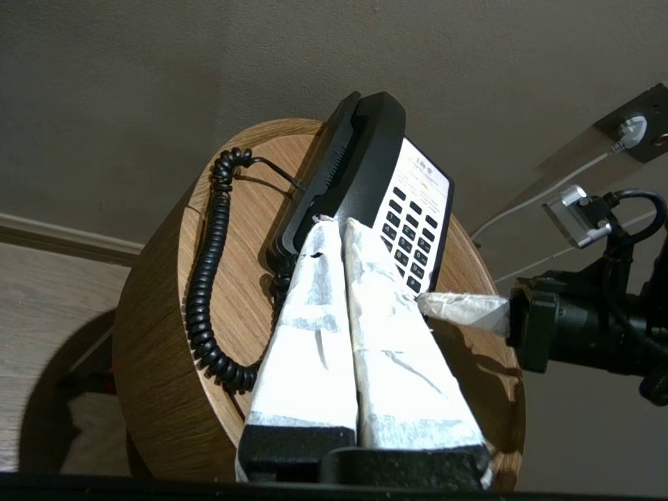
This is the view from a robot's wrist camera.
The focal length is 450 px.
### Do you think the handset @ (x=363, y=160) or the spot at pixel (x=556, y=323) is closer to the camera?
spot at pixel (x=556, y=323)

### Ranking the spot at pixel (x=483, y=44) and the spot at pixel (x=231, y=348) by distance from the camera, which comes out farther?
spot at pixel (x=483, y=44)

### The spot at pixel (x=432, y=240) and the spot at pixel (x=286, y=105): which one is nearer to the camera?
spot at pixel (x=432, y=240)

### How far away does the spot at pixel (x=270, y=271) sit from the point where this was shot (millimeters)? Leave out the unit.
356

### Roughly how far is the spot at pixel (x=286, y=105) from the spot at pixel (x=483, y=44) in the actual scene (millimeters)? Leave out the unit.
248

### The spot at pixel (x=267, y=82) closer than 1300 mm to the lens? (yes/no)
yes

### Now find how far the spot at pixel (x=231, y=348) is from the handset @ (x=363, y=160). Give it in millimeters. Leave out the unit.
200

